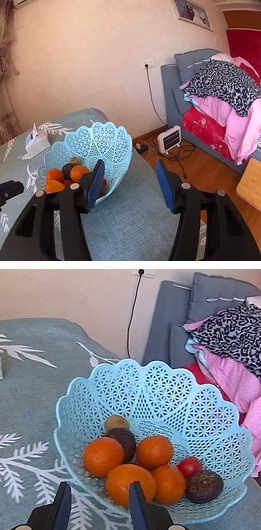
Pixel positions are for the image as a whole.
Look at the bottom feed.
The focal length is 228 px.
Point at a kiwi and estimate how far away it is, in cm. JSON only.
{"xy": [116, 422], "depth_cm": 25.5}
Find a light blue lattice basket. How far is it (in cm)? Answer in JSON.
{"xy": [157, 393], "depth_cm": 29.8}
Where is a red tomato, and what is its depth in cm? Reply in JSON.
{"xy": [190, 467], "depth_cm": 22.2}
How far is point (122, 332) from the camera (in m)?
1.384
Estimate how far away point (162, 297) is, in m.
1.291
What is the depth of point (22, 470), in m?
0.219
